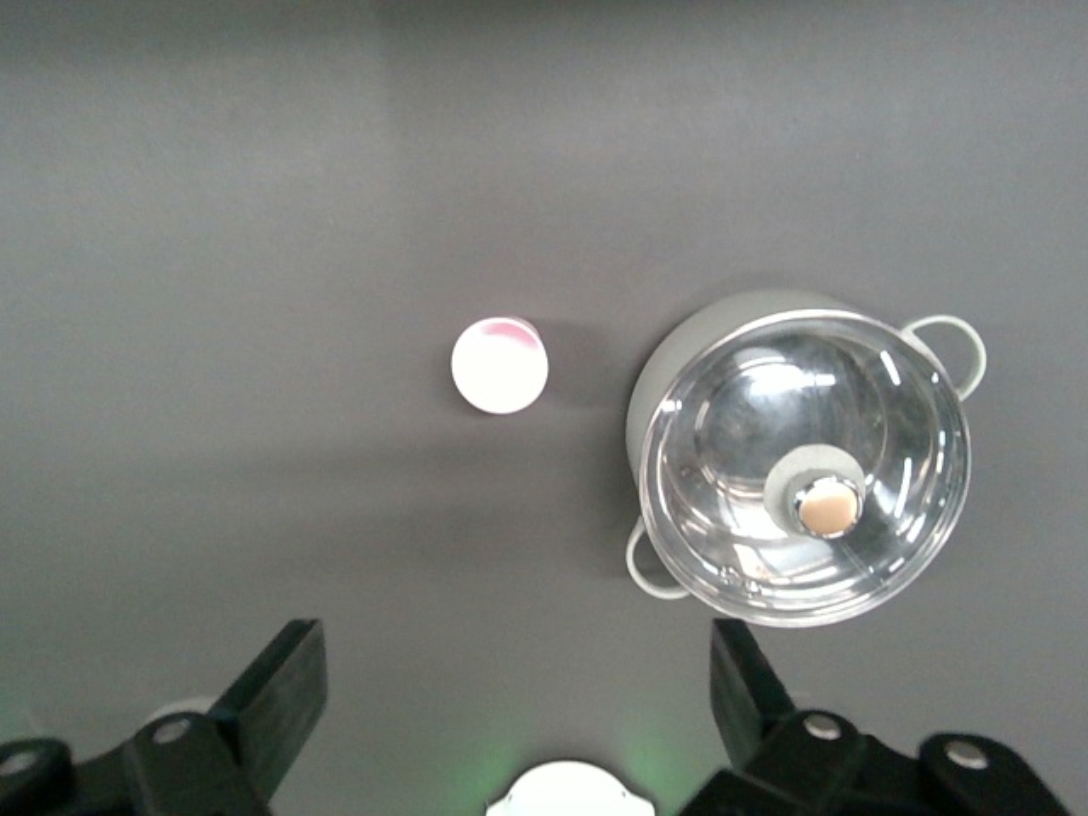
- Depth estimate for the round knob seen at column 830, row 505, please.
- Somewhere near 42.5 centimeters.
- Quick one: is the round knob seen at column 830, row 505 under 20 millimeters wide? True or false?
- false
